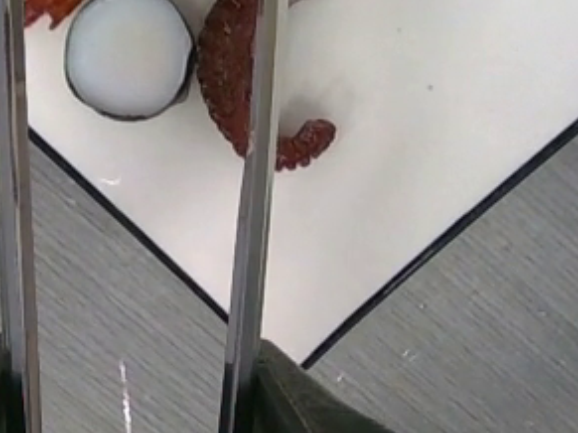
[INFO] the surface at (547, 312) distance from lens (cm): 25
[INFO] distance from camera to the surface at (346, 227) (cm): 23
[INFO] the surface at (378, 84) z-depth (cm): 22
[INFO] range the surface at (378, 84) to the surface at (547, 312) (cm): 9
